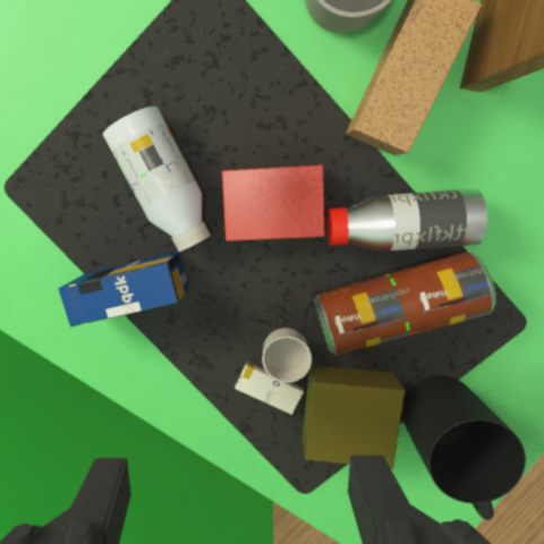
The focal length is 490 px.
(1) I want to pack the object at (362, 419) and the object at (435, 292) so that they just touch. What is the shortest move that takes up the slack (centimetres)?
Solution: Approximately 2 centimetres
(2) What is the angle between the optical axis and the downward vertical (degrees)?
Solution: Approximately 11°
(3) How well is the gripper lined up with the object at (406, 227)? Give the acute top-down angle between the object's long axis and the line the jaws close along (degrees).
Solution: Approximately 3°
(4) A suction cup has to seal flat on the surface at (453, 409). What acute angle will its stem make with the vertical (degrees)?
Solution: Approximately 89°
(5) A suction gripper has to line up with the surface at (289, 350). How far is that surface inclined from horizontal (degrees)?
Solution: Approximately 0°
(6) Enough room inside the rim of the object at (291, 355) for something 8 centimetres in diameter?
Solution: Nope
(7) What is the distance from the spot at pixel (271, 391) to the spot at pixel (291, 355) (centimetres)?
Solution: Approximately 4 centimetres
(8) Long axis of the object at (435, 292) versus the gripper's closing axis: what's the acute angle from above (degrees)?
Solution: Approximately 17°
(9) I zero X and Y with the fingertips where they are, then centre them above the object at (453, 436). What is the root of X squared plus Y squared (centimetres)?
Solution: Approximately 21 centimetres
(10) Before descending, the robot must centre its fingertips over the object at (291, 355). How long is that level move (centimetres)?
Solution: Approximately 7 centimetres
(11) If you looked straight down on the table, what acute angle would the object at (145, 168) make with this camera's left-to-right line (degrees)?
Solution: Approximately 64°
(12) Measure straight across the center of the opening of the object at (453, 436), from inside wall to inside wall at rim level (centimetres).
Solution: Approximately 7 centimetres
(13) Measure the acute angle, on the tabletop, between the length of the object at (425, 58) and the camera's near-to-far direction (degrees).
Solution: Approximately 28°
